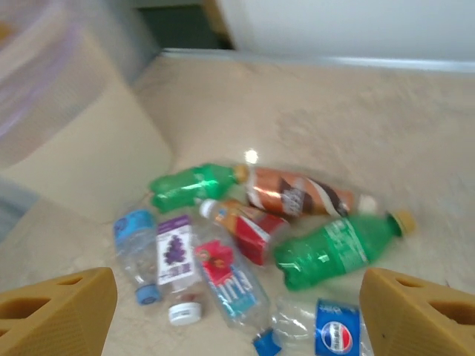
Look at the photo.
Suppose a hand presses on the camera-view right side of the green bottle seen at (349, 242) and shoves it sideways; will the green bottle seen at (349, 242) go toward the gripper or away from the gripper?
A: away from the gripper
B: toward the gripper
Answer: B
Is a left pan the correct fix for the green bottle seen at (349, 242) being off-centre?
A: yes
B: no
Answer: B
